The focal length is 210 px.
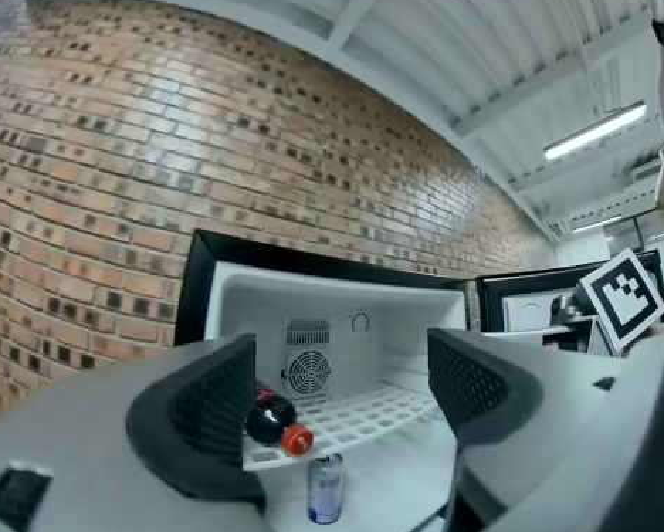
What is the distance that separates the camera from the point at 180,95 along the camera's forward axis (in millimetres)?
541

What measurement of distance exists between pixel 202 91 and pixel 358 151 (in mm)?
738

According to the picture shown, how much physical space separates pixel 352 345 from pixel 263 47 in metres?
1.361

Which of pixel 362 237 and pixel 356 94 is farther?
pixel 356 94

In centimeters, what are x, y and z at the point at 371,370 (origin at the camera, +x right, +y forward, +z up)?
(8.6, 47.9, -24.4)

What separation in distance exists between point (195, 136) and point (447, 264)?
1.369 meters

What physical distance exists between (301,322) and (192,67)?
3.415 ft

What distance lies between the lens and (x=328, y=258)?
212mm

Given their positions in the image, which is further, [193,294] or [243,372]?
[193,294]

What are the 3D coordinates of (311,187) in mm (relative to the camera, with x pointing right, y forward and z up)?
(-82, 778, 296)

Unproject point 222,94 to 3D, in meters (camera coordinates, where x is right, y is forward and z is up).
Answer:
(-0.448, 0.621, 0.647)

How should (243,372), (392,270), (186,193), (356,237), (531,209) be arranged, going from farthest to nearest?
(531,209), (356,237), (186,193), (392,270), (243,372)

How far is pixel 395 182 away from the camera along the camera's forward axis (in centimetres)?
104.5

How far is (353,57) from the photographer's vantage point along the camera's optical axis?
1.091m

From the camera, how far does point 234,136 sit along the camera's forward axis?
64.3cm

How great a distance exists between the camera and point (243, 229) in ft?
2.088

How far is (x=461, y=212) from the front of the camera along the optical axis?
4.593ft

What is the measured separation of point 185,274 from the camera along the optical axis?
0.485ft

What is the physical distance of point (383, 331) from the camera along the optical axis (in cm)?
49.8

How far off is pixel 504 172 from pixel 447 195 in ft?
6.515

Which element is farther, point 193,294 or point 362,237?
point 362,237

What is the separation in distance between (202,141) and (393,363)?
85.9 centimetres

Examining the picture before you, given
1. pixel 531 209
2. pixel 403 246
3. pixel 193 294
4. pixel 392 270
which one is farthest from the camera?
pixel 531 209
